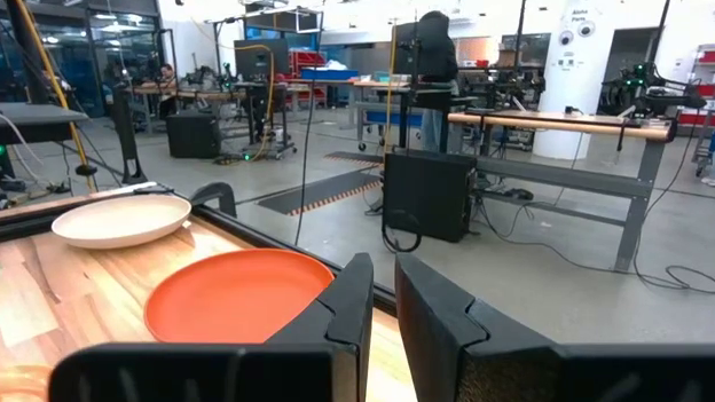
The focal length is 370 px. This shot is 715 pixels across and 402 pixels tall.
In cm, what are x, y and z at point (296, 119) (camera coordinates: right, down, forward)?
(-91.5, -120.9, 548.5)

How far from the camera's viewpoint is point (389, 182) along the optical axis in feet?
8.472

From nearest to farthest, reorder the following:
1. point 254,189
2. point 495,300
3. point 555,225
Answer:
point 495,300 < point 555,225 < point 254,189

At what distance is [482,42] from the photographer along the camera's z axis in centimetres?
443.9

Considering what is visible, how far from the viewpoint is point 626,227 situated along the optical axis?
7.423 feet

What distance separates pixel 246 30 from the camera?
4.850 meters

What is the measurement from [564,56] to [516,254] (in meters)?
2.374

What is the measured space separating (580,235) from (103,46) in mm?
5736

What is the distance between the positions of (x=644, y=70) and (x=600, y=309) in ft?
5.223

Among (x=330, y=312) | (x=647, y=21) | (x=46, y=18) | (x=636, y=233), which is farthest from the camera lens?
(x=46, y=18)

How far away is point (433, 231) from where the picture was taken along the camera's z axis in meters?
2.533

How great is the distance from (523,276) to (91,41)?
558.9cm

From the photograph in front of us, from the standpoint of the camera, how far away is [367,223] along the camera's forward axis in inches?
108.84

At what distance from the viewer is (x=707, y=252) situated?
7.972 feet

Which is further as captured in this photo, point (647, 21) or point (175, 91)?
point (175, 91)

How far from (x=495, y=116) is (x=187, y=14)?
173.88 inches

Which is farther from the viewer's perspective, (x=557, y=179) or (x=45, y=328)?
(x=557, y=179)

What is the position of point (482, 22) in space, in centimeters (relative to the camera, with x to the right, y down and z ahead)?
(150.1, -214.0, 442.4)

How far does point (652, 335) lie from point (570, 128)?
1.191 meters

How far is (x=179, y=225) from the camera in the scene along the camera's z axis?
0.609 meters

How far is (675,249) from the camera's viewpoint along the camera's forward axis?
247.6 centimetres

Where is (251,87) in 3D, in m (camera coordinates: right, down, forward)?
(-1.257, -1.343, 4.348)

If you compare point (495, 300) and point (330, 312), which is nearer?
point (330, 312)
